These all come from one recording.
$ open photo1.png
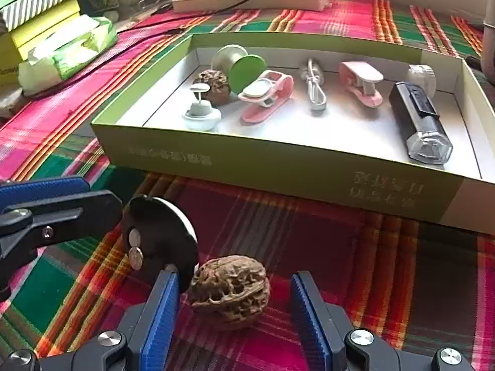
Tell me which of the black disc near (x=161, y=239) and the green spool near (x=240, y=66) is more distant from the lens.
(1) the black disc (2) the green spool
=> 2
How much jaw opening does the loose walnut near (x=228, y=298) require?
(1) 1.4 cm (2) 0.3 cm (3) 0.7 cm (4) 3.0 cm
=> 4
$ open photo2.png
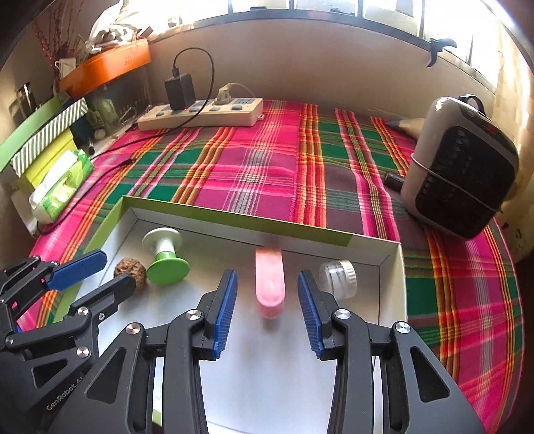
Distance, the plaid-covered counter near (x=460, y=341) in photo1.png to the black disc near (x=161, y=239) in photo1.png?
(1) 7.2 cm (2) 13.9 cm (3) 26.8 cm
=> 2
